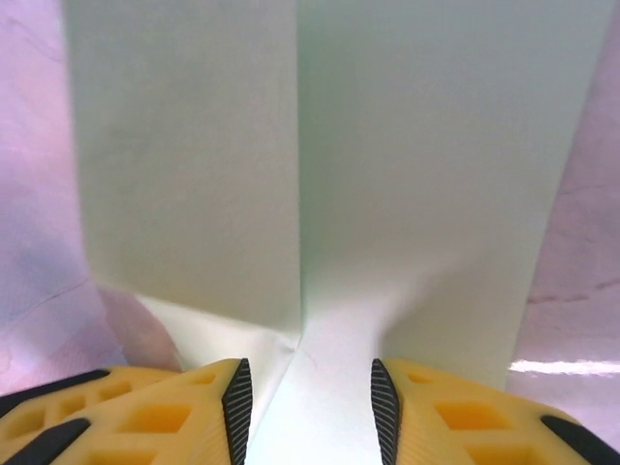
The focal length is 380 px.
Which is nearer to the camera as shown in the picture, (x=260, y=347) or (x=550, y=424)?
(x=550, y=424)

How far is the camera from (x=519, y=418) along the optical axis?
6.2 cm

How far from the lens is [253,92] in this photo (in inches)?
2.86

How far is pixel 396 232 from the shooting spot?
0.252 feet

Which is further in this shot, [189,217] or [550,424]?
[189,217]

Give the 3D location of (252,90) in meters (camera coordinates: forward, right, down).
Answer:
(0.073, -0.010, -0.027)

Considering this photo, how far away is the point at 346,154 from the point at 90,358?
144 mm

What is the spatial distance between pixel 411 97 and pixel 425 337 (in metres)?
0.05

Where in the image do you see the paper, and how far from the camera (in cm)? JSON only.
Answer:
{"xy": [310, 156], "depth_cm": 7.5}

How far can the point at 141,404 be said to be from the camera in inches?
2.71

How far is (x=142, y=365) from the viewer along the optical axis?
0.14 meters

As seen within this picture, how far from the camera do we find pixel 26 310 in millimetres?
155

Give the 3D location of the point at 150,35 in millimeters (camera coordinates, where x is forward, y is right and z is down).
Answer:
(74, -30, -39)

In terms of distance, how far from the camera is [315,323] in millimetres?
98

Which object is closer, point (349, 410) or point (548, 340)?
point (548, 340)

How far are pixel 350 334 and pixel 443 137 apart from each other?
0.05 metres

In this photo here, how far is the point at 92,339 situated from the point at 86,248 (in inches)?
1.92

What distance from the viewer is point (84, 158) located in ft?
0.32
